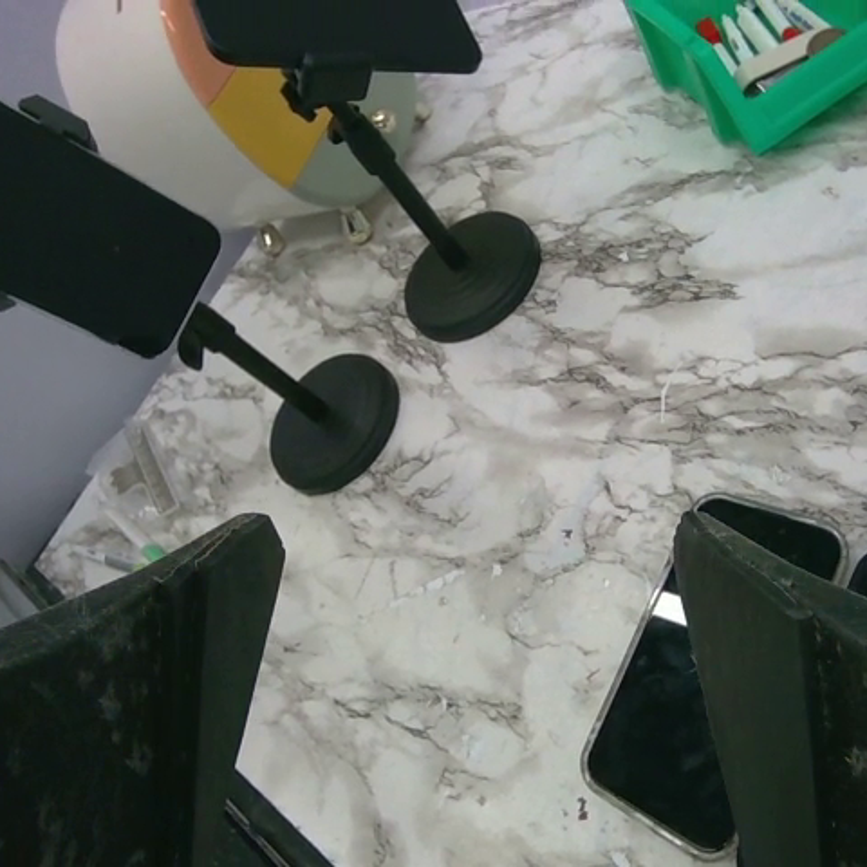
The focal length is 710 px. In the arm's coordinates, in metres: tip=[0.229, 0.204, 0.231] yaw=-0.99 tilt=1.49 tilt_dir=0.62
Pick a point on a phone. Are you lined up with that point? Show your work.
Phone: at (649, 754)
Where the gripper would land if lowered straight down: (731, 733)
Offset right in the picture ≈ -0.035 m
Offset up in the picture ≈ -0.007 m
Picture right, in the arm's axes = (cos(yaw), sin(yaw)) = (cos(-0.99), sin(-0.99)) = (0.549, -0.836)
Picture up, in the arm's axes = (-sin(yaw), cos(yaw)) = (0.836, 0.549)
Move = offset right × picture right + offset up × picture up = -0.035 × (0.549, -0.836) + (-0.007) × (0.836, 0.549) = (-0.025, 0.025) m
Target = tip + move = (0.229, 0.204) + (-0.025, 0.025) = (0.204, 0.229) m
Distance to move = √((-0.025)² + 0.025²) = 0.035 m
Lined up (within 0.02 m)? 0.035 ≥ 0.02, so no
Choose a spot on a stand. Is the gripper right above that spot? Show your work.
Stand: at (336, 419)
Where the gripper would land if lowered straight down: (731, 733)
Offset right in the picture ≈ -0.231 m
Offset up in the picture ≈ 0.234 m
Picture right, in the arm's axes = (cos(yaw), sin(yaw)) = (cos(-0.99), sin(-0.99)) = (0.549, -0.836)
Picture up, in the arm's axes = (-sin(yaw), cos(yaw)) = (0.836, 0.549)
Move = offset right × picture right + offset up × picture up = -0.231 × (0.549, -0.836) + 0.234 × (0.836, 0.549) = (0.069, 0.322) m
Target = tip + move = (0.229, 0.204) + (0.069, 0.322) = (0.298, 0.526) m
Distance to move = √(0.069² + 0.322²) = 0.329 m
Lined up (within 0.02 m)? 0.329 ≥ 0.02, so no
